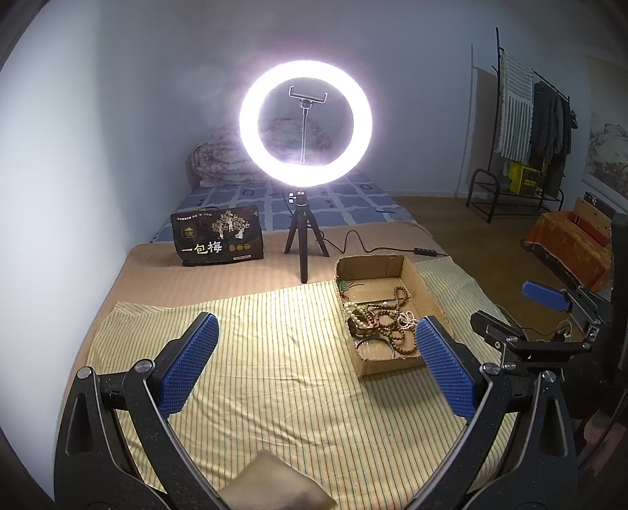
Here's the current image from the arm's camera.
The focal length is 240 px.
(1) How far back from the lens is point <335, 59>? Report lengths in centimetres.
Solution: 130.3 centimetres
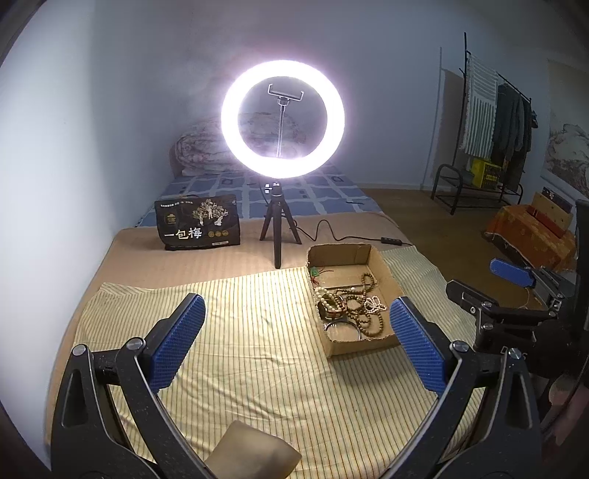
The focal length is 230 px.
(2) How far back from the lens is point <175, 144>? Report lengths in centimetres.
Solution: 112.7 centimetres
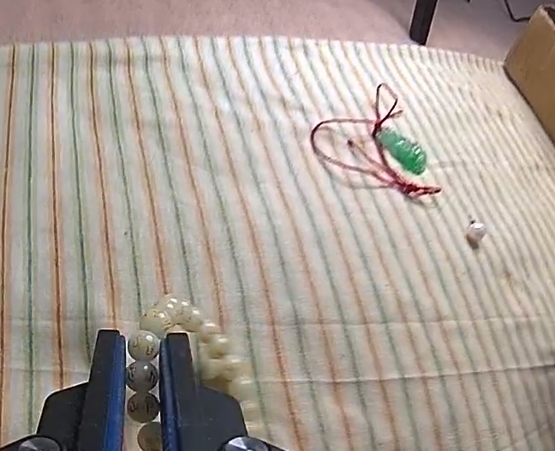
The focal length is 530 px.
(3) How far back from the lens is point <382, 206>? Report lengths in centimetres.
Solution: 23.8 centimetres
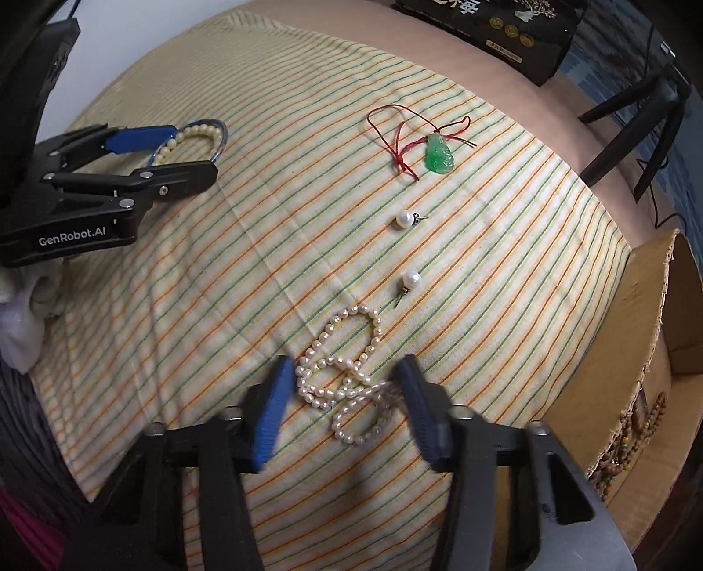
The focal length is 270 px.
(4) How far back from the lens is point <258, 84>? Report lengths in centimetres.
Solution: 15.8 centimetres
